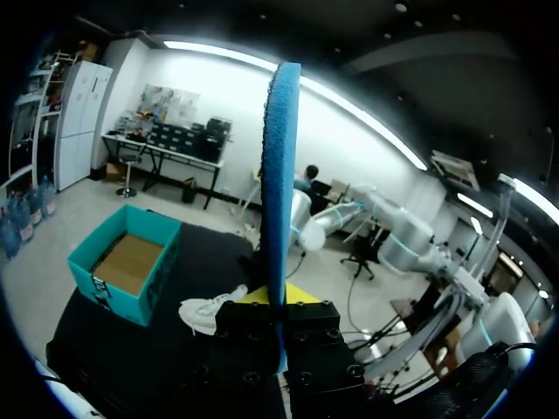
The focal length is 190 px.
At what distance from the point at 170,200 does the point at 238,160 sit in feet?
4.360

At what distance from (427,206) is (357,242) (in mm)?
2442

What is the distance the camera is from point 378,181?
3681mm

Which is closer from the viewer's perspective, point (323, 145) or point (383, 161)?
point (323, 145)

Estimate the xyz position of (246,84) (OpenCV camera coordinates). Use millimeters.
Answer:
(-555, -2164, 2479)

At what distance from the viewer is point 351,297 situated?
216.9 centimetres

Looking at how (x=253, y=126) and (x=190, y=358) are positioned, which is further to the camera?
(x=253, y=126)

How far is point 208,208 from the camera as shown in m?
2.872

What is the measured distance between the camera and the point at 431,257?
482mm

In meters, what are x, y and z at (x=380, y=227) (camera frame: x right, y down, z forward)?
(2.167, 0.283, 3.570)

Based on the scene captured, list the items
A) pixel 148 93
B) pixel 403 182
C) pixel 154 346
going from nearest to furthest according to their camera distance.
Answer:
pixel 154 346 < pixel 148 93 < pixel 403 182

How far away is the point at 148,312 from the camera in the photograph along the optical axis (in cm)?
37.5

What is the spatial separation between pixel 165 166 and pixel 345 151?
341.3cm

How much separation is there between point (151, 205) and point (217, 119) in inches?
62.85

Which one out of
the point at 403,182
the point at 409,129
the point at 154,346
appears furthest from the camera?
the point at 403,182

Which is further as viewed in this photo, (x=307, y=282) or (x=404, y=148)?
(x=404, y=148)

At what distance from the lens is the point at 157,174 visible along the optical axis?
2806 mm

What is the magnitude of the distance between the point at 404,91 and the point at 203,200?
13.885 ft

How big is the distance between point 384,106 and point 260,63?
93.28 inches

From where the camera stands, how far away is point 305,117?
113.95 inches

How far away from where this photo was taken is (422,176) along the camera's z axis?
3.900m

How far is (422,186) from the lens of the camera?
3.907 meters

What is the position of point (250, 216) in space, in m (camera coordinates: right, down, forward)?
(-0.520, 0.046, 3.190)
